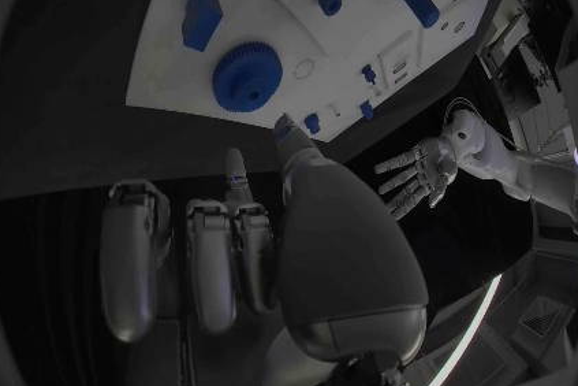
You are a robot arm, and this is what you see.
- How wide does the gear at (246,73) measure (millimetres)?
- ~57 millimetres.
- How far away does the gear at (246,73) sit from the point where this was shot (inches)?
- ~5.0 inches.
